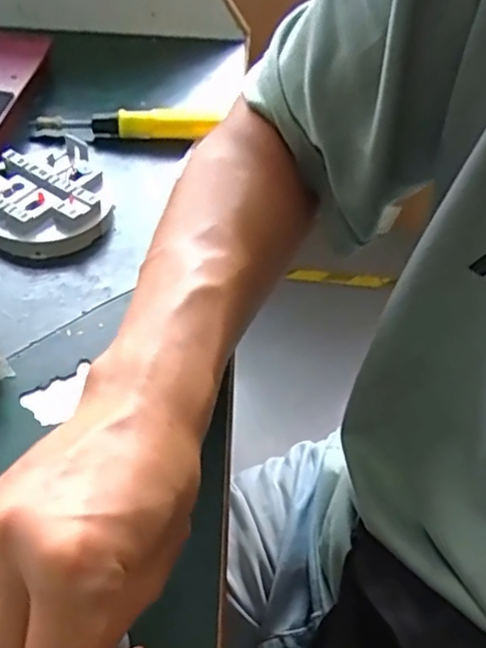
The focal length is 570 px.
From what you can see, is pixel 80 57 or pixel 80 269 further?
pixel 80 57

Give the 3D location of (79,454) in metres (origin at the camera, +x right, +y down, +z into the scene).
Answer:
(-0.060, 0.048, 0.197)

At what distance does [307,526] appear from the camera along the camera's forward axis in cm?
42.5

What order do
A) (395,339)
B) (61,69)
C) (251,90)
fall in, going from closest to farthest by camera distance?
(395,339) → (251,90) → (61,69)

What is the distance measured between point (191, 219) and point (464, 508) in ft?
0.672

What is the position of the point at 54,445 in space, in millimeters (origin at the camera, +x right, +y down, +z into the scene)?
(-73, 47, 207)

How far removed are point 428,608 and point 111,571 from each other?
0.207 meters

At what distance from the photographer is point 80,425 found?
0.716ft

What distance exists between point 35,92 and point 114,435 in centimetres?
42.8

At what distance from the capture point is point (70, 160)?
0.480 meters

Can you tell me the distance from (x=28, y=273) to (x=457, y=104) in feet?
0.884

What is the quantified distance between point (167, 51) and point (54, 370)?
16.16 inches

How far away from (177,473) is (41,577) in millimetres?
69

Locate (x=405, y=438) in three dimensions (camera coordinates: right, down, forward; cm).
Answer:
(8.5, 6.7, 32.6)

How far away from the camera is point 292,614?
39.9 cm

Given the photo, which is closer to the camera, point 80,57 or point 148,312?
point 148,312

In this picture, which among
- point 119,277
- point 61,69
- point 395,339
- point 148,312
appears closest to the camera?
point 148,312

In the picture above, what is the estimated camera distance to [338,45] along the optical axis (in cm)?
31.6

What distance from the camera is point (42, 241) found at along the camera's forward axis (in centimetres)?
41.8

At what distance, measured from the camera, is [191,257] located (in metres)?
0.295

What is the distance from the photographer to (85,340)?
37.4 centimetres

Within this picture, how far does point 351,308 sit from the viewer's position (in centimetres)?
86.7
